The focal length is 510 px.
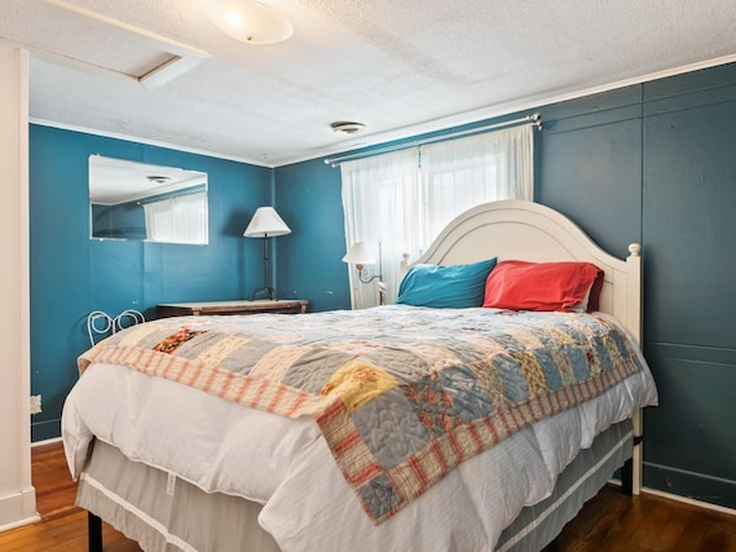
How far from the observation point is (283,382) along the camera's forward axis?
1.30 metres

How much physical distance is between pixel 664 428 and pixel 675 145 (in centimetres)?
152

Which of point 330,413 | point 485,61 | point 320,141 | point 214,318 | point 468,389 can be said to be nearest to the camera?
point 330,413

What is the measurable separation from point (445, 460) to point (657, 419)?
81.6 inches

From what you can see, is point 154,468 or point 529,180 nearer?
point 154,468

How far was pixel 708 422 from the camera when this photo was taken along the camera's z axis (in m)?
2.56

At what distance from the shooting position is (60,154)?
12.2 ft

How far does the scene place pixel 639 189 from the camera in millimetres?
2793

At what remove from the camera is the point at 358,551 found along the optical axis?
41.4 inches

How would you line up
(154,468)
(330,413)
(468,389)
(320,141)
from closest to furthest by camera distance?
1. (330,413)
2. (468,389)
3. (154,468)
4. (320,141)

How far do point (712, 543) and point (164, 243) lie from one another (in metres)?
4.07

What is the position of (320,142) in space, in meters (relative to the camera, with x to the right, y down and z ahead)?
(-0.39, -1.10, 4.21)

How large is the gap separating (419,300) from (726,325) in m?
1.62

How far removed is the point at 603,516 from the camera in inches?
94.1

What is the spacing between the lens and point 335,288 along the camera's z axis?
4505mm

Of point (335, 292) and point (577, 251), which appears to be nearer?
point (577, 251)

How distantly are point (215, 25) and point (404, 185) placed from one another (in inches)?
78.4

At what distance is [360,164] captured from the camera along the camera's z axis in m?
4.20

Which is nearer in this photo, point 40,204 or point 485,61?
point 485,61

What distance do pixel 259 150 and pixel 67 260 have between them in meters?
1.72

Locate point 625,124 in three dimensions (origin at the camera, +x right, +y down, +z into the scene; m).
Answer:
(1.46, -0.86, 2.85)

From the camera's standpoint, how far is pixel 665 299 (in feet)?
8.84

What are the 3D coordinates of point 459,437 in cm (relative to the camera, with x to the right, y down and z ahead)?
(23, 41, 127)
